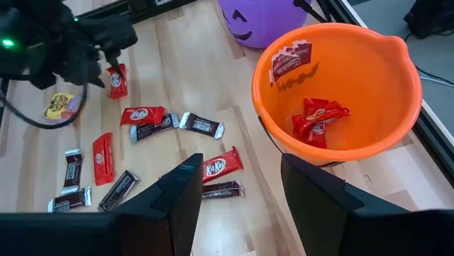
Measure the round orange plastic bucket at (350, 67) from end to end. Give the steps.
Physical size ≈ 16.7 cm
Edge pixels: (253, 103), (420, 80)
Size in the image = √((420 - 253)² + (103 - 80)²) = 169 px
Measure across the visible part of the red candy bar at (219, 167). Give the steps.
Physical size ≈ 3.0 cm
Edge pixels: (216, 157), (223, 175)
Size in the image = √((223 - 216)² + (175 - 157)²) = 19 px
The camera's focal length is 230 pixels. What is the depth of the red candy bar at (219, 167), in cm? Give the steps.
Distance = focal length × physical size / size in the image = 230 × 3.0 / 19 = 36.3 cm
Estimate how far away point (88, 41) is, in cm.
35.8
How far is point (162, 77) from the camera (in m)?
0.462
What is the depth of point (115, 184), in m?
0.379
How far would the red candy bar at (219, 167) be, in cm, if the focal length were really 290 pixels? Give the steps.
Distance = focal length × physical size / size in the image = 290 × 3.0 / 19 = 45.8 cm
